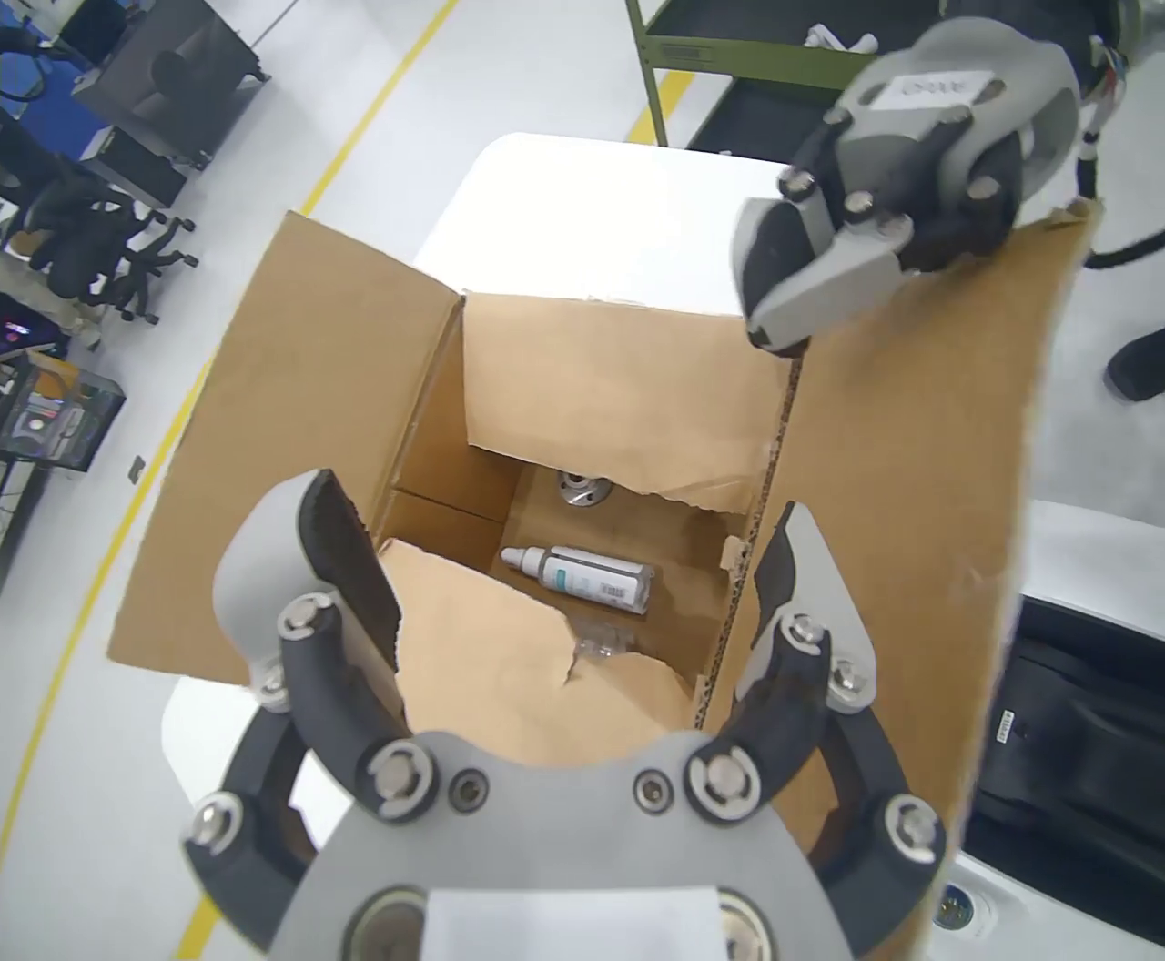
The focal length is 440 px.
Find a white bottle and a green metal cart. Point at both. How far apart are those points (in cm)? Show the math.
White bottle: pixel (582, 574), depth: about 36.9 cm
Green metal cart: pixel (726, 45), depth: about 68.1 cm
Gap in the image plane: about 85.7 cm
Depth gap = 68.1 - 36.9 = 31.2 cm
Distance = sqrt(gap in the image plane^2 + depth gap^2) = sqrt(85.7^2 + 31.2^2) = 91.2 cm
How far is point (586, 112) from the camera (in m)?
1.443
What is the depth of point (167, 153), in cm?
245.8
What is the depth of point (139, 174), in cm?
238.7
